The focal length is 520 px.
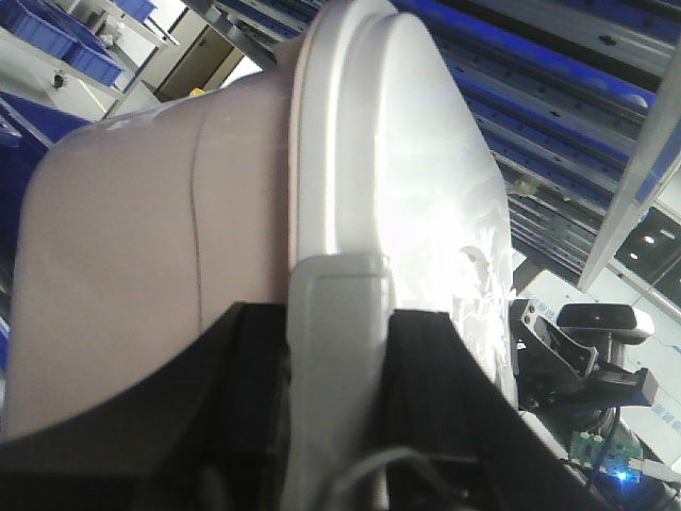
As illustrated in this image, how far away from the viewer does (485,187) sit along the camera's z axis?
239 mm

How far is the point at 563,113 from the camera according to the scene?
19.76 inches

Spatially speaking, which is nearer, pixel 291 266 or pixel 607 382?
pixel 291 266

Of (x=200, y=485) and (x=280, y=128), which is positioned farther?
(x=280, y=128)

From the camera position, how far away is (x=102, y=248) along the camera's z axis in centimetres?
15.2

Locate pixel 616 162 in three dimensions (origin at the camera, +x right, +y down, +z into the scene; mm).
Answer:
(297, -72, 541)

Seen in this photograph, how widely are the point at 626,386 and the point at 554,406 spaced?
5.2cm

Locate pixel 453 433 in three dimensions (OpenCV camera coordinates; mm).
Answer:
(18, 28, 74)

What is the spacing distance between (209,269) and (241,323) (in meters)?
0.039

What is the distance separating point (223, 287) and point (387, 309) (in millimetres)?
50

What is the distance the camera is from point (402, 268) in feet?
0.449

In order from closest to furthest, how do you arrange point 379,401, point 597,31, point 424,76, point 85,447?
point 85,447, point 379,401, point 424,76, point 597,31

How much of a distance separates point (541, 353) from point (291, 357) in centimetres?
34.5

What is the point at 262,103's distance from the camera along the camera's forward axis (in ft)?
0.453

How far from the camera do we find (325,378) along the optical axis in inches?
3.82

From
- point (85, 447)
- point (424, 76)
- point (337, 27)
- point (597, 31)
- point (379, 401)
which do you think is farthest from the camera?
point (597, 31)

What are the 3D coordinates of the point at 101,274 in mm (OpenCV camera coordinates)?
(-63, 12, 151)

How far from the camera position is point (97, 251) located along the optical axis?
0.500 feet

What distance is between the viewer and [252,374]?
8.8cm

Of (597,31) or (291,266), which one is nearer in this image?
(291,266)

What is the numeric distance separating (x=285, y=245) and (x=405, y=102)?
4.9 centimetres

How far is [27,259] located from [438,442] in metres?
0.141

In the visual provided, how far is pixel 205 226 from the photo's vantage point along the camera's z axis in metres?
0.138
